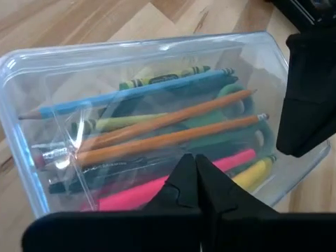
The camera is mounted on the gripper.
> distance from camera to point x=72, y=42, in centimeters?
15.2 centimeters
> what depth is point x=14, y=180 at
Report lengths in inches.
4.4 inches
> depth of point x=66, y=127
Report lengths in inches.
5.2 inches
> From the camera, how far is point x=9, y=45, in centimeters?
13.3 centimeters
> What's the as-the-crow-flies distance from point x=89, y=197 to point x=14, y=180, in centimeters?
3.7 centimeters
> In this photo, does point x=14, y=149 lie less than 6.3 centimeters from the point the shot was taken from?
no
